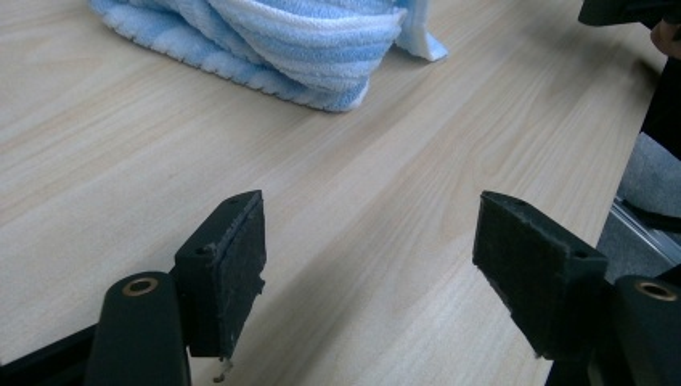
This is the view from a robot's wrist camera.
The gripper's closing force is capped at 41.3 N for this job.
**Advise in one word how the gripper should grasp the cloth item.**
Gently

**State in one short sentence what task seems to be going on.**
The gripper seems to be getting ready to handle or fold a towel.

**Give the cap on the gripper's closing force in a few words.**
41.3 N

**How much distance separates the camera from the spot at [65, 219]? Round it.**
around 0.12 m

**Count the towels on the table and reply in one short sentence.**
There is one towel on the table.

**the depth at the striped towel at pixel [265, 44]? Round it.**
around 0.13 m

